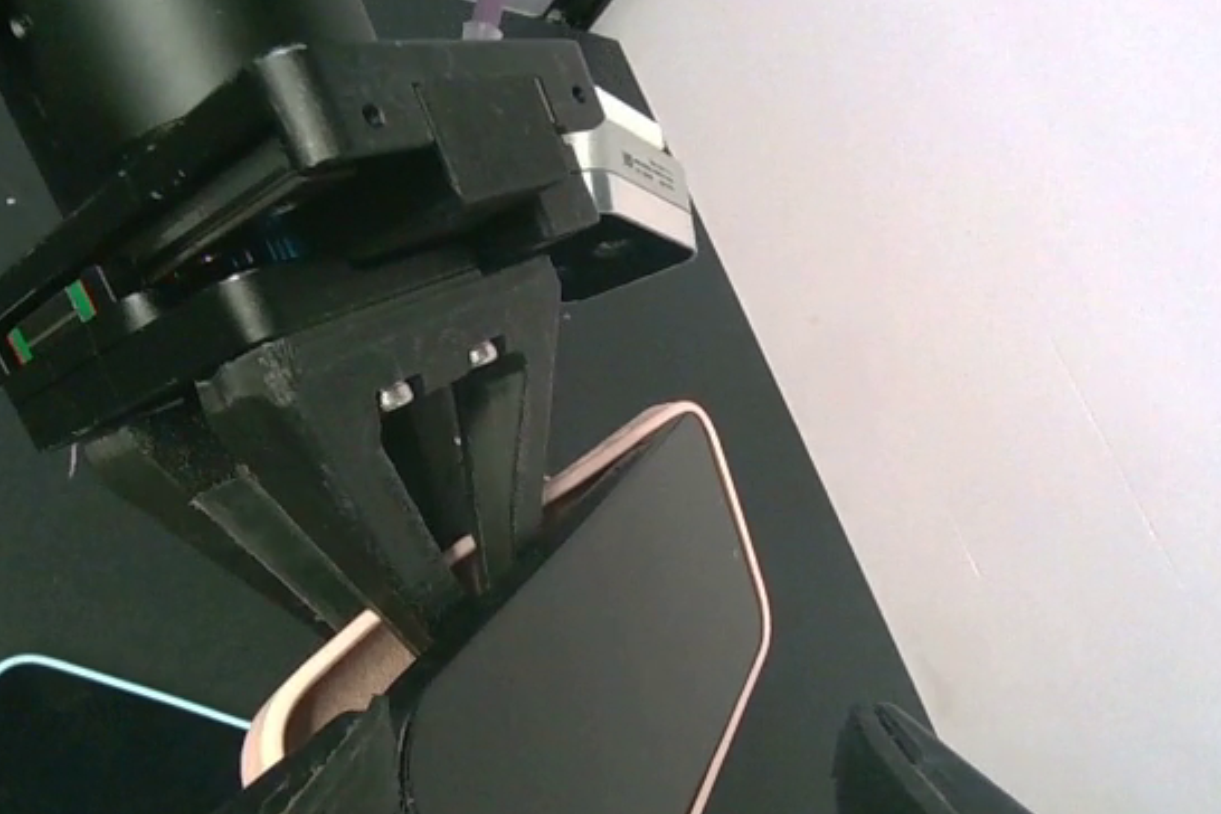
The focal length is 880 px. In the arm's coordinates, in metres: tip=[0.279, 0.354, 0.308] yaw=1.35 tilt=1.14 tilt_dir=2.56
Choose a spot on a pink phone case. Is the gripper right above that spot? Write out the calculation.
Pink phone case: at (352, 669)
Going straight down, the gripper lands at: (476, 797)
Offset right in the image: about -0.014 m
Offset up in the image: about 0.019 m
Image right, in the arm's axes = (cos(yaw), sin(yaw)) = (cos(1.35), sin(1.35)) = (0.219, 0.976)
Image up, in the arm's axes = (-sin(yaw), cos(yaw)) = (-0.976, 0.219)
Move = offset right * image right + offset up * image up = -0.014 * (0.219, 0.976) + 0.019 * (-0.976, 0.219) = (-0.022, -0.010) m
New position = tip + move = (0.279, 0.354) + (-0.022, -0.010) = (0.257, 0.344) m
Distance to move = sqrt((-0.022)^2 + (-0.010)^2) = 0.024 m
Lined up (within 0.02 m)? 0.024 >= 0.02, so no
